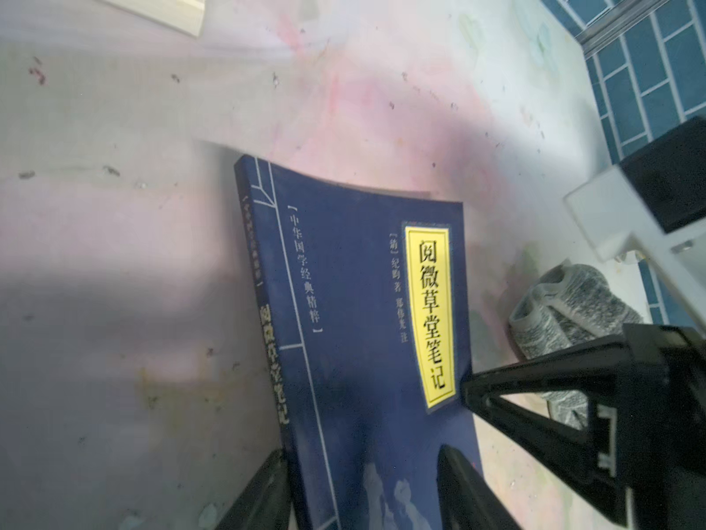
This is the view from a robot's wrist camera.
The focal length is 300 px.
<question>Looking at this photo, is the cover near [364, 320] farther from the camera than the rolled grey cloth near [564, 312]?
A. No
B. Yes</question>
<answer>A</answer>
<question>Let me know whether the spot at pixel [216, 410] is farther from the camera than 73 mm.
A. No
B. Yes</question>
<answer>B</answer>
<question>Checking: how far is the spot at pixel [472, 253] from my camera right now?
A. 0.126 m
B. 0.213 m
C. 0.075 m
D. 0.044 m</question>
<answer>B</answer>
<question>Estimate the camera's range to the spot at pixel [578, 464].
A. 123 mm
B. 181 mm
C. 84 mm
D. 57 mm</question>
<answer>A</answer>
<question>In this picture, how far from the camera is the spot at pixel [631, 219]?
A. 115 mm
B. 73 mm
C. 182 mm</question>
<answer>A</answer>
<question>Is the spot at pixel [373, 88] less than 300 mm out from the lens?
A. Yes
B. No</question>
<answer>A</answer>
